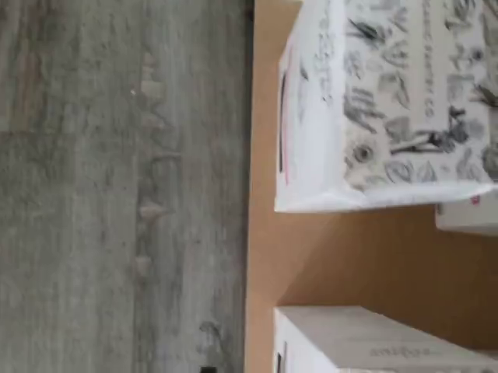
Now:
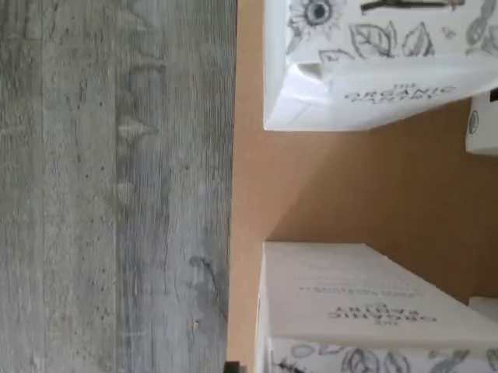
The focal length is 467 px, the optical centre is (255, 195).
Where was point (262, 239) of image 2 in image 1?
[273, 304]
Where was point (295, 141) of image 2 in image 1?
[299, 221]
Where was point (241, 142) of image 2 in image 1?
[255, 222]
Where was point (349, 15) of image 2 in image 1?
[383, 156]
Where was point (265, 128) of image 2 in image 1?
[275, 210]
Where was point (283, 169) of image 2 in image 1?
[290, 244]
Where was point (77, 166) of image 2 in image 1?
[101, 243]
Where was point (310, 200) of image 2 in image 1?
[313, 270]
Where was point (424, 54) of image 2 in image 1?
[431, 180]
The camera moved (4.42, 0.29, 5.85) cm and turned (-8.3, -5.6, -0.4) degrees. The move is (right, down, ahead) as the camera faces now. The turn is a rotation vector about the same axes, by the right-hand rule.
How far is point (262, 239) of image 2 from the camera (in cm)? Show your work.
Same point in image 1: (273, 304)
Lens distortion: small
Without the rotation = (273, 304) rotated by (8.3, 5.6, 0.4) degrees = (318, 235)
Disparity in x = 318 - 262 = 56 px
Pixels from centre = 318 - 255 = 63 px
Depth = (focal length * move right - pixels from centre * move ahead) / disparity = (467 * 4.42 - 63 * 5.85) / 56 = (2064.14 - 368.55) / 56 = 1695.59 / 56 = 30.3 cm
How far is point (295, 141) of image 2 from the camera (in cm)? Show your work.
Same point in image 1: (299, 221)
Lens distortion: small
Without the rotation = (299, 221) rotated by (8.3, 5.6, 0.4) degrees = (346, 154)
Disparity in x = 346 - 295 = 51 px
Pixels from centre = 346 - 255 = 91 px
Depth = (focal length * move right - pixels from centre * move ahead) / disparity = (467 * 4.42 - 91 * 5.85) / 51 = (2064.14 - 532.35) / 51 = 1531.79 / 51 = 30.0 cm
